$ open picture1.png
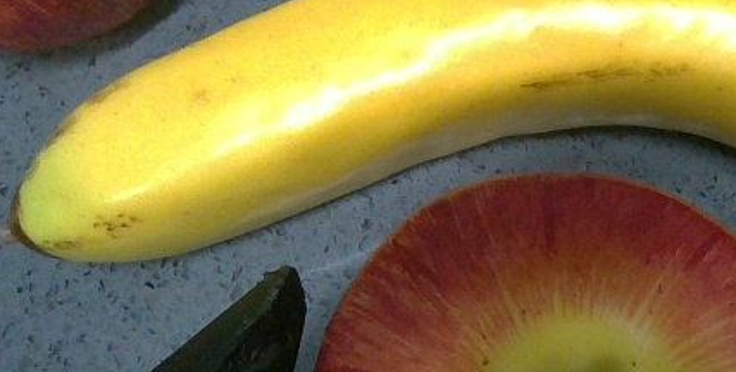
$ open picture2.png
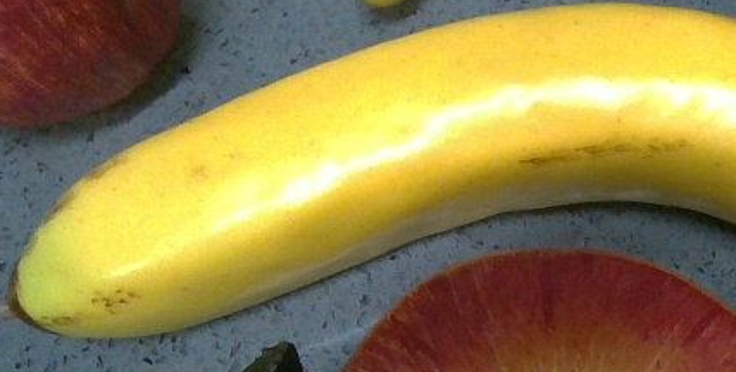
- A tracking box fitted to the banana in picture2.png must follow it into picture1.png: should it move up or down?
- Up.
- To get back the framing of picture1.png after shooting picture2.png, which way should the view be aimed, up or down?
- Down.
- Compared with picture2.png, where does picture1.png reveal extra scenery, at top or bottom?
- Bottom.
